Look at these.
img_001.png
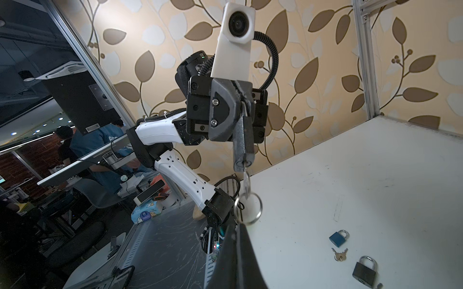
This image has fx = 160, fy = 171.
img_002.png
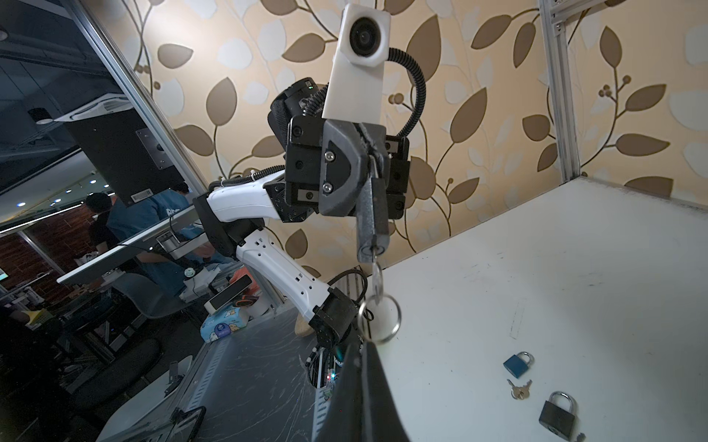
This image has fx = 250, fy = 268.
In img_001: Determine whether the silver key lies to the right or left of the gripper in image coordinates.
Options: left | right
right
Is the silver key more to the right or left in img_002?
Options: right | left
right
